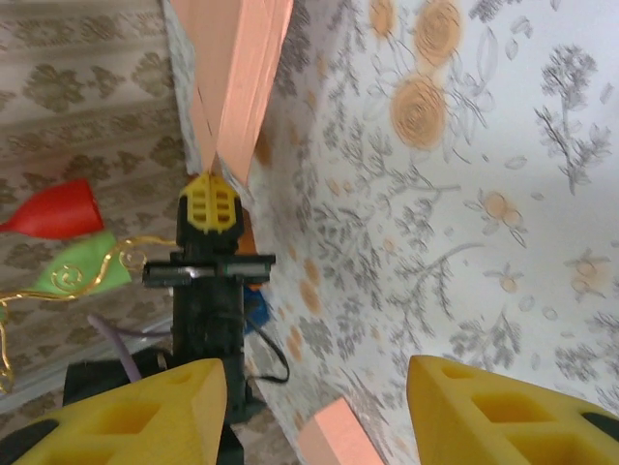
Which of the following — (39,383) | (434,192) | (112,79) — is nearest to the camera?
(434,192)

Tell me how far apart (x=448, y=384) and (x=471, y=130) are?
0.470ft

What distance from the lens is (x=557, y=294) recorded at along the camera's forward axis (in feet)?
0.569

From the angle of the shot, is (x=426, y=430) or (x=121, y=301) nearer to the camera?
(x=426, y=430)

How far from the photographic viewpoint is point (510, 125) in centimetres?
16.5

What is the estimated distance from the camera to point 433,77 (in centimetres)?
18.9

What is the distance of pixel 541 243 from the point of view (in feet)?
0.564

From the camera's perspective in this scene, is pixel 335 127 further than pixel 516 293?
Yes

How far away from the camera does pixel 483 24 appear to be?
160 mm

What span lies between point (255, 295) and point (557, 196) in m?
0.454

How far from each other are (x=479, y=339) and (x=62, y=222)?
0.554m

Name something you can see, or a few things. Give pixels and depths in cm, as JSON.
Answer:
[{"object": "blank", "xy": [232, 68], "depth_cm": 24.4}]

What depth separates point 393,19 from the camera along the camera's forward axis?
0.197 metres

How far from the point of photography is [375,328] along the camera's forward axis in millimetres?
322

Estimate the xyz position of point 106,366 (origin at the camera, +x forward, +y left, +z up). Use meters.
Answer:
(0.259, 0.142, -0.093)

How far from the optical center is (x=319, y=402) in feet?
1.699

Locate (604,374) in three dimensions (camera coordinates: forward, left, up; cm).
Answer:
(16.7, -13.1, -6.4)

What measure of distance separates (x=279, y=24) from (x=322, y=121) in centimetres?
8.9
